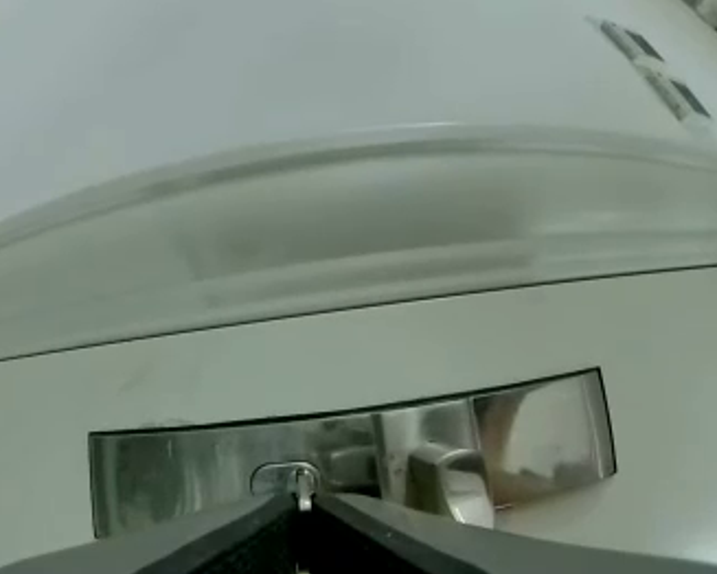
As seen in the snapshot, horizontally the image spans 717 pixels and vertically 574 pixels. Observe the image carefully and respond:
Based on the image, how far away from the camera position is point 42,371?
0.547 feet

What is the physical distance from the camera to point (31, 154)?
218 mm

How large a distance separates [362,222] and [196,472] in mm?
179

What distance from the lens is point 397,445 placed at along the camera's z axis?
167mm

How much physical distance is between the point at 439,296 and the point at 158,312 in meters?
0.179

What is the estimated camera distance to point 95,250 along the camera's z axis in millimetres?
185

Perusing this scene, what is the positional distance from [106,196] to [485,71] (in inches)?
12.40

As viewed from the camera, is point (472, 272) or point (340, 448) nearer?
point (340, 448)

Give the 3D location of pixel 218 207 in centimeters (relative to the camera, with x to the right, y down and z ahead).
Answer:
(-8.7, -5.3, 19.9)

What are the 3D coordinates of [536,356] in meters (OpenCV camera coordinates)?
(0.112, 0.040, 0.199)

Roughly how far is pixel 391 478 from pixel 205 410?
112 mm

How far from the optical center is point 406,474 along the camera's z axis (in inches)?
6.31

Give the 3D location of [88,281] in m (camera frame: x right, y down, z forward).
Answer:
(-0.181, -0.009, 0.183)

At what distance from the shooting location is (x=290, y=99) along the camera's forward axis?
0.235m

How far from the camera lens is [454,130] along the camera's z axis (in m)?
0.228

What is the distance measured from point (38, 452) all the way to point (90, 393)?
65 mm

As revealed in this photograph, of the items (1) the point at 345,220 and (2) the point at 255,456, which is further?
(1) the point at 345,220

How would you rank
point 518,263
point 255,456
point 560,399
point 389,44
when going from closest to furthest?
point 255,456 → point 560,399 → point 518,263 → point 389,44

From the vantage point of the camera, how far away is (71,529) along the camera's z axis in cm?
12.9

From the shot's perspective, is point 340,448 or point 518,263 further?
point 518,263

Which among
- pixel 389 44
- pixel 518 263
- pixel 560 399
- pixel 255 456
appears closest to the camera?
pixel 255 456

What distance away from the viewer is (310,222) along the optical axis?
205 millimetres

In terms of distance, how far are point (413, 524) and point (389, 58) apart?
311mm
